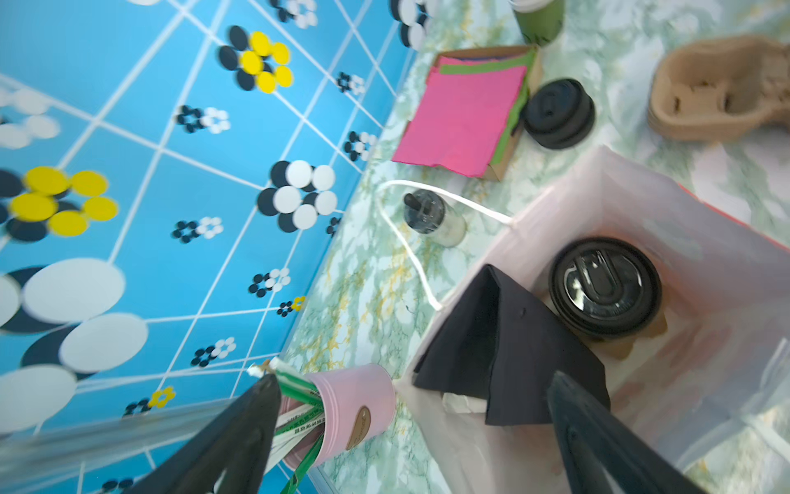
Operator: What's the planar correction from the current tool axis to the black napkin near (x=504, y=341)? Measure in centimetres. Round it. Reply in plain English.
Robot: Aligning the claw with the black napkin near (x=504, y=341) in gripper coordinates takes 6 cm right and 6 cm down.
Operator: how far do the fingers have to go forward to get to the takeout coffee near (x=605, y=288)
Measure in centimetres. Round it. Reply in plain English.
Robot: Only counting the approach direction, the takeout coffee near (x=605, y=288) is forward of the fingertip plane by 14 cm.
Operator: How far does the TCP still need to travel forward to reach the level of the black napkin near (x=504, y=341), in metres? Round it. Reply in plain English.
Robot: Along the tool axis, the black napkin near (x=504, y=341) sits beyond the tool tip by 0.07 m.
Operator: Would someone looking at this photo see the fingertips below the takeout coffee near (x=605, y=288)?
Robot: Yes.
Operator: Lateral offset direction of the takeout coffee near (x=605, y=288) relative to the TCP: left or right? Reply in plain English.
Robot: Relative to the gripper, the takeout coffee near (x=605, y=288) is on the right.
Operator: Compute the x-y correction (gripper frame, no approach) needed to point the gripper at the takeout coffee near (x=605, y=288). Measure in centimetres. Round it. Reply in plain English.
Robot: The alignment correction needed for the takeout coffee near (x=605, y=288) in gripper coordinates is 18 cm right and 7 cm down.
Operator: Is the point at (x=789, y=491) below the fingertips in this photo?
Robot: Yes.
